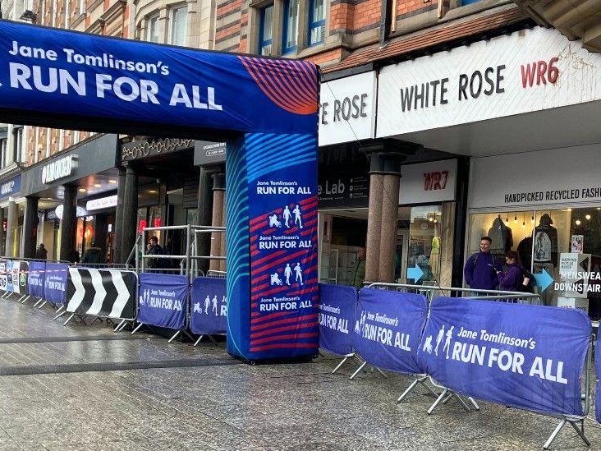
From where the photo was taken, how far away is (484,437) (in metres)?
6.28

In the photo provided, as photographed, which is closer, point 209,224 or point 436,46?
point 436,46

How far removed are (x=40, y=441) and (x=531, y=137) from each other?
9532 mm

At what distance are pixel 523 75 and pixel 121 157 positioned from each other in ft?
51.5

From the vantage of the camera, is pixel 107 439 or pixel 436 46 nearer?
pixel 107 439

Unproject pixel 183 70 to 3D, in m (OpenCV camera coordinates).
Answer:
(-1.51, -2.01, 9.20)

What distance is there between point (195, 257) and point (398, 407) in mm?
5480

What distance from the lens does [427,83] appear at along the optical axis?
12.0m

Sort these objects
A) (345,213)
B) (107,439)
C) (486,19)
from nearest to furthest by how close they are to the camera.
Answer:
(107,439), (486,19), (345,213)

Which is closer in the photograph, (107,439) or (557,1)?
(107,439)

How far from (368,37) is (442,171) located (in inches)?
124

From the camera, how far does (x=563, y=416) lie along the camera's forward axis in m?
6.03

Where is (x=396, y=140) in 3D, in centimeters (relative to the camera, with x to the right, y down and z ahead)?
(178, -156, 1320)

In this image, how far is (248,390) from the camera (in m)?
7.80

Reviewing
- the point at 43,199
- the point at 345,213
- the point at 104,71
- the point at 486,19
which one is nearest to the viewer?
the point at 104,71

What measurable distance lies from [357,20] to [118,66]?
712 cm

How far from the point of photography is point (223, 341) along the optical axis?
11.8 m

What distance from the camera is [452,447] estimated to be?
231 inches

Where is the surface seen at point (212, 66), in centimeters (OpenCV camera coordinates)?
(-116, -209, 939)

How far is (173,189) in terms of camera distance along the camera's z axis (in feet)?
82.5

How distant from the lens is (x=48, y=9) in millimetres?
38255

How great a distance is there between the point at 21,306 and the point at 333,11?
35.1 feet

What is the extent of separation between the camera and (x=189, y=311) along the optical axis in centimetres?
1152
